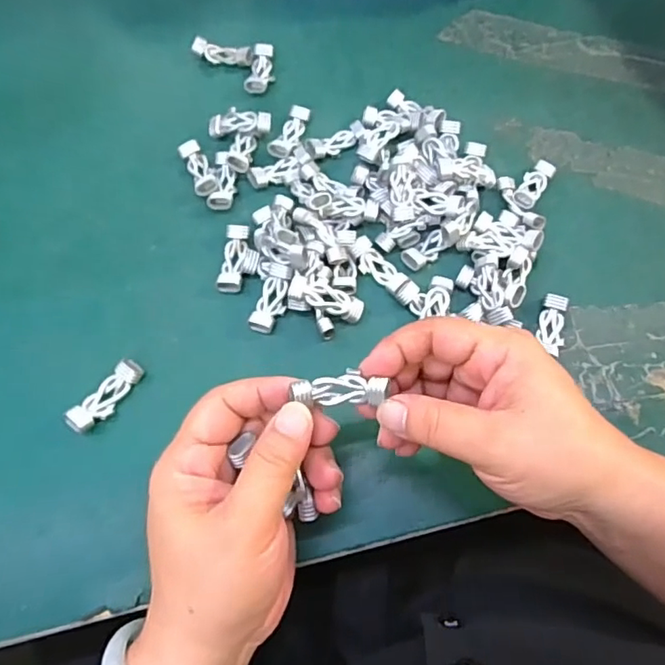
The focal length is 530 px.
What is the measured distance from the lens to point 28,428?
0.330 meters

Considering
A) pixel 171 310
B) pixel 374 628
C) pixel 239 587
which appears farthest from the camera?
pixel 171 310

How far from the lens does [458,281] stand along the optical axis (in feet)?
1.067

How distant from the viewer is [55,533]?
30.7 cm

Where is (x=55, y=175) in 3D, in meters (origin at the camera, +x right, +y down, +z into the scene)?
(-0.186, -0.110, 0.394)

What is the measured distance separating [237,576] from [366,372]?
0.094 metres

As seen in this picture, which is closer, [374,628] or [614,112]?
[374,628]

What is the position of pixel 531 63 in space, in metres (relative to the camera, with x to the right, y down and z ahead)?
(0.157, -0.210, 0.386)

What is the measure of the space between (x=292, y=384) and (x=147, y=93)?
0.287 meters

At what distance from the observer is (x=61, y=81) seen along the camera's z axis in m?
0.429

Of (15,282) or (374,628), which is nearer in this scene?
(374,628)

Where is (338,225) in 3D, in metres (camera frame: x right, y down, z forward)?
(0.007, -0.072, 0.351)

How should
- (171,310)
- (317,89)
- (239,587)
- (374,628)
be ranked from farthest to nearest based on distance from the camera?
1. (317,89)
2. (171,310)
3. (374,628)
4. (239,587)

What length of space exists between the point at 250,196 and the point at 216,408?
0.177 metres

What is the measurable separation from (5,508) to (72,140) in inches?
9.68

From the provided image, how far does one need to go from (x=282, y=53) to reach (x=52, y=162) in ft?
0.600

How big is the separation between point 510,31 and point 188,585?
429 millimetres

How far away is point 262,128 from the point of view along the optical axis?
14.58 inches

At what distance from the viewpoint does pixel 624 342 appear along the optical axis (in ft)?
1.006

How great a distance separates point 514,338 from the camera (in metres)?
0.222

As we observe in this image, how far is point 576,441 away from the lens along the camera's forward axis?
8.15 inches

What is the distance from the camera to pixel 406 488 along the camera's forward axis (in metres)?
0.295
